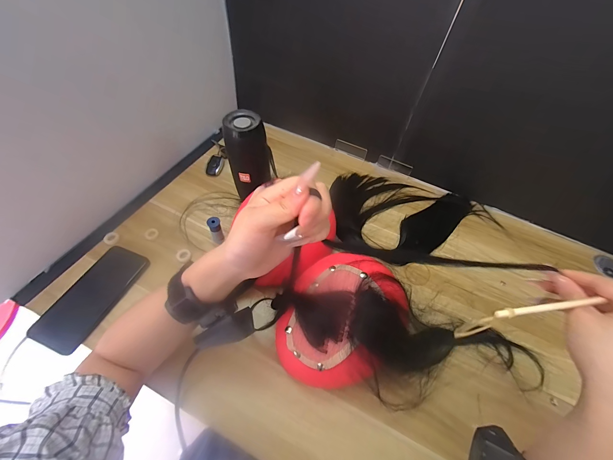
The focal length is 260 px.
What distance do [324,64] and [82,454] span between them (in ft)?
2.237

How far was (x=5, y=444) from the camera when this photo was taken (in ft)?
0.612

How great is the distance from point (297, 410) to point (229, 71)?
70.9cm

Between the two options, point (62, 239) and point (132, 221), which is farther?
point (132, 221)

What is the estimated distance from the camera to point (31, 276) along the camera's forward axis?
1.357ft

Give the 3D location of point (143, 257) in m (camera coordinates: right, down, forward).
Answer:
(-0.279, 0.047, 0.451)

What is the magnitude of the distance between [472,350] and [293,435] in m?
0.298

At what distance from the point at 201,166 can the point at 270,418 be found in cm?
50.0

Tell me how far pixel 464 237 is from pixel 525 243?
0.438ft

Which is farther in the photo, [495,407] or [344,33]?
[344,33]

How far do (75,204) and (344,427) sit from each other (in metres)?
0.514

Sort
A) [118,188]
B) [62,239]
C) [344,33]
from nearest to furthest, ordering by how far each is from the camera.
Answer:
[62,239] < [118,188] < [344,33]

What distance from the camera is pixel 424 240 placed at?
1.709 feet

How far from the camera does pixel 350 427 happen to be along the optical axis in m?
0.360

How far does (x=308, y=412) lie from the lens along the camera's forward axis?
376 mm

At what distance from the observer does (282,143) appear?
632 millimetres

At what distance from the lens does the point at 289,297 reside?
33.0 centimetres

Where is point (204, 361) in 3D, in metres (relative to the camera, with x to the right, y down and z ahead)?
(-0.140, 0.180, 0.361)

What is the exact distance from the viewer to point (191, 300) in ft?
0.894

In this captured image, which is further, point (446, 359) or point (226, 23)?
point (226, 23)

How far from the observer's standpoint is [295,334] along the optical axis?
0.318m

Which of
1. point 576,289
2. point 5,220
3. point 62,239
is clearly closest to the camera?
point 576,289

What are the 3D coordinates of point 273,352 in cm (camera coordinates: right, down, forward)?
(-5.0, 18.2, 39.1)
